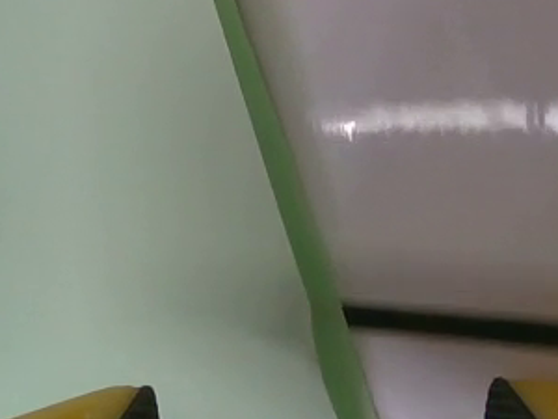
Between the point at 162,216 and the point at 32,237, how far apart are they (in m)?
0.03

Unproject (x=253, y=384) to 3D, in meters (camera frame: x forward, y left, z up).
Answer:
(0.119, 0.004, -0.028)

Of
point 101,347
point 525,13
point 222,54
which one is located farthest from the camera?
point 101,347

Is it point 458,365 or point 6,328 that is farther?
point 6,328

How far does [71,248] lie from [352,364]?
56 mm

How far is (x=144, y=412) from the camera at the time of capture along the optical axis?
0.10 metres

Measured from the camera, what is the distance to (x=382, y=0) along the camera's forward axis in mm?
96

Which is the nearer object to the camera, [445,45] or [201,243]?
[445,45]

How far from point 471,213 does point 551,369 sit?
2.2 centimetres

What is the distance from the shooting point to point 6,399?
0.15m

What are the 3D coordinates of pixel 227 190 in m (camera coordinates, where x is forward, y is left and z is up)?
(0.115, 0.008, 0.003)

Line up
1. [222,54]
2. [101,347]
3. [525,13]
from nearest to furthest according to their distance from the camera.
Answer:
[525,13]
[222,54]
[101,347]

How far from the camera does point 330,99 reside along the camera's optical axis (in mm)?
103

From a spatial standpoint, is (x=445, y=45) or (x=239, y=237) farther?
(x=239, y=237)

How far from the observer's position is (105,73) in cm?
12.2

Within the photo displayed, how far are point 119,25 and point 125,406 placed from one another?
0.06 m

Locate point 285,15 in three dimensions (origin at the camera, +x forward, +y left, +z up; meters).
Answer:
(0.104, -0.001, 0.028)

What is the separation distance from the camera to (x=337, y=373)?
0.365 feet

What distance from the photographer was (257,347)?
11.8 centimetres

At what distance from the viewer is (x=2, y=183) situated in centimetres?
14.0

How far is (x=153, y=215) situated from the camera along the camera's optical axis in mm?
123

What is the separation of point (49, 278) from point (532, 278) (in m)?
0.09

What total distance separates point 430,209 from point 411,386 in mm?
26
